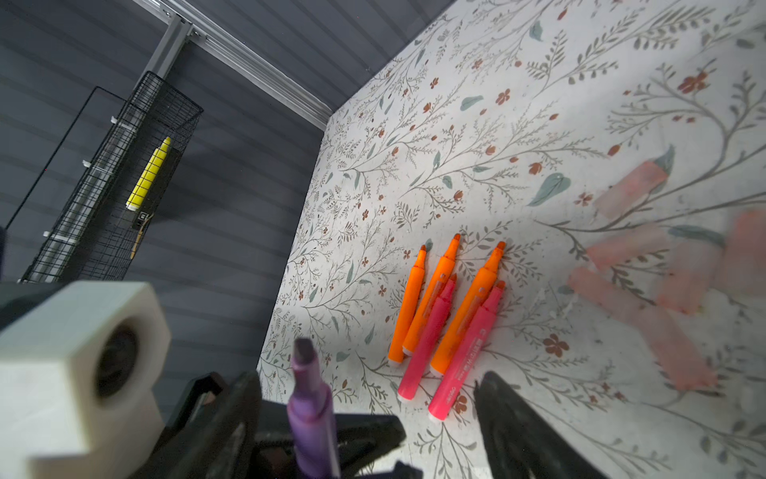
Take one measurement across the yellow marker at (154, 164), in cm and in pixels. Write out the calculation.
Physical span ≈ 12.6 cm
Edge pixels: (130, 210), (169, 137)
Span in the image = sqrt((169 - 130)^2 + (210 - 137)^2) = 83 px
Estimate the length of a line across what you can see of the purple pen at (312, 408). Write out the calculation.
Physical span ≈ 1.3 cm
Edge pixels: (287, 412), (332, 406)
Span in the image = sqrt((332 - 287)^2 + (412 - 406)^2) = 45 px
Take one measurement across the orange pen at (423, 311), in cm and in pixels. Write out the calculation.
Physical span ≈ 12.1 cm
Edge pixels: (404, 353), (459, 236)
Span in the image = sqrt((459 - 404)^2 + (353 - 236)^2) = 129 px
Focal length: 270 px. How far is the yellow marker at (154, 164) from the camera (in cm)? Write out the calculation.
Depth = focal length * physical span / span in the image = 270 * 12.6 / 83 = 41.0 cm
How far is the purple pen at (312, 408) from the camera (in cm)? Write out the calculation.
Depth = focal length * physical span / span in the image = 270 * 1.3 / 45 = 7.8 cm
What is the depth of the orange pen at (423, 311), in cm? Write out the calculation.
Depth = focal length * physical span / span in the image = 270 * 12.1 / 129 = 25.3 cm
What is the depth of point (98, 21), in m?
0.52
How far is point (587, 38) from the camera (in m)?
0.24
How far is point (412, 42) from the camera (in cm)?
50.5
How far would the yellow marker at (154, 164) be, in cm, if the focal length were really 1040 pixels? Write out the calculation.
Depth = focal length * physical span / span in the image = 1040 * 12.6 / 83 = 157.9 cm
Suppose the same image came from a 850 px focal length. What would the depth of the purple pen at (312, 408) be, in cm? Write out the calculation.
Depth = focal length * physical span / span in the image = 850 * 1.3 / 45 = 24.6 cm
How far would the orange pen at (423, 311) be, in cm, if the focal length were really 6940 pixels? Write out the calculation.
Depth = focal length * physical span / span in the image = 6940 * 12.1 / 129 = 651.0 cm
